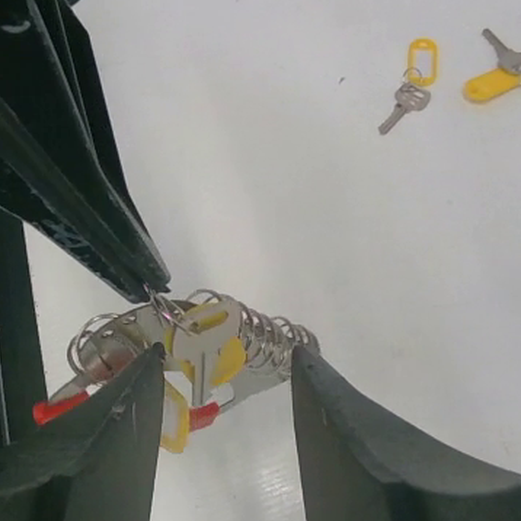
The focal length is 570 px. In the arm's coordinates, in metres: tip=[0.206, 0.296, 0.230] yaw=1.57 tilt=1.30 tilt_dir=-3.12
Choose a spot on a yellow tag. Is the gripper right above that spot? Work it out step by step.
Yellow tag: pixel (422, 53)
Going straight down, the gripper lands at: (264, 468)
Error right in the picture: about 0.136 m
Error up in the picture: about 0.317 m
Picture right, in the arm's axes = (cos(yaw), sin(yaw)) = (cos(1.57), sin(1.57)) = (0.001, 1.000)
Picture up, in the arm's axes = (-sin(yaw), cos(yaw)) = (-1.000, 0.001)
Move = error right * picture right + error up * picture up = 0.136 * (0.001, 1.000) + 0.317 * (-1.000, 0.001) = (-0.317, 0.136) m
New position = tip + move = (0.206, 0.296) + (-0.317, 0.136) = (-0.111, 0.432) m
Length of the move = sqrt((-0.317)^2 + 0.136^2) = 0.345 m
Lined up (within 0.02 m)? 0.345 >= 0.02, so no
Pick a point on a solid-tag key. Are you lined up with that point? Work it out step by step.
Solid-tag key: pixel (412, 99)
Going straight down, the gripper lands at: (264, 468)
Error right in the picture: about 0.122 m
Error up in the picture: about 0.271 m
Picture right, in the arm's axes = (cos(yaw), sin(yaw)) = (cos(1.57), sin(1.57)) = (0.001, 1.000)
Picture up, in the arm's axes = (-sin(yaw), cos(yaw)) = (-1.000, 0.001)
Move = error right * picture right + error up * picture up = 0.122 * (0.001, 1.000) + 0.271 * (-1.000, 0.001) = (-0.271, 0.122) m
New position = tip + move = (0.206, 0.296) + (-0.271, 0.122) = (-0.065, 0.418) m
Length of the move = sqrt((-0.271)^2 + 0.122^2) = 0.297 m
Lined up (within 0.02 m)? 0.297 >= 0.02, so no
